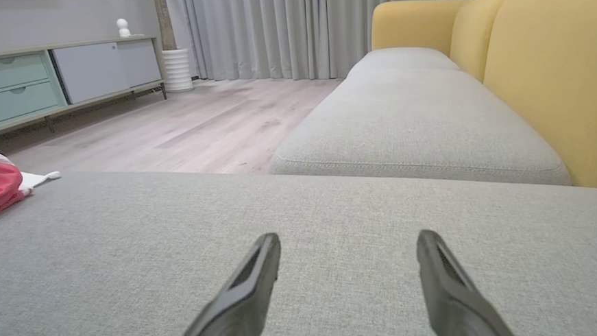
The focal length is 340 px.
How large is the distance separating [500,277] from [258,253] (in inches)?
8.37

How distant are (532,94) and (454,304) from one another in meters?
0.947

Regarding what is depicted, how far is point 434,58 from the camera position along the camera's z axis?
1.858 metres

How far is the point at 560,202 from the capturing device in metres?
0.332

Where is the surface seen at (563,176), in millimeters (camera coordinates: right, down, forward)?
(451, 10, 523)

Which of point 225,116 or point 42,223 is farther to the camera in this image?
point 225,116

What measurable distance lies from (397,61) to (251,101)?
1.444m

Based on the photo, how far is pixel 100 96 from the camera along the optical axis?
99.14 inches

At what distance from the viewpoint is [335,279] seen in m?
0.241

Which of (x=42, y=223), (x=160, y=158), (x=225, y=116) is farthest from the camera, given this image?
(x=225, y=116)

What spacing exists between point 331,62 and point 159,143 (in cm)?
228.6

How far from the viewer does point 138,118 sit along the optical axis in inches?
101.80

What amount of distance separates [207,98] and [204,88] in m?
0.525

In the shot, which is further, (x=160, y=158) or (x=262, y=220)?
(x=160, y=158)

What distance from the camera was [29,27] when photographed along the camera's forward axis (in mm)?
2429

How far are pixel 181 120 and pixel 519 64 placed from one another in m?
2.056

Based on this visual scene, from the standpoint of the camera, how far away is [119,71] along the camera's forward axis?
2.673 m

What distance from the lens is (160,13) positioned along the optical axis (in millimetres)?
3330

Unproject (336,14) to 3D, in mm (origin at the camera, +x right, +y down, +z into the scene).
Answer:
(388, -1519, 3570)

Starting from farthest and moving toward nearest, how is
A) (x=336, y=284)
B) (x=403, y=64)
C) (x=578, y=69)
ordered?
(x=403, y=64), (x=578, y=69), (x=336, y=284)

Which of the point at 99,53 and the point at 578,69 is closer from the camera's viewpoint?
the point at 578,69

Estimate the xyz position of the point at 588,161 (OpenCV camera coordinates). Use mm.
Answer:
(492, -16, 516)

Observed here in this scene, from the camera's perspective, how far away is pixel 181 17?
398.3cm
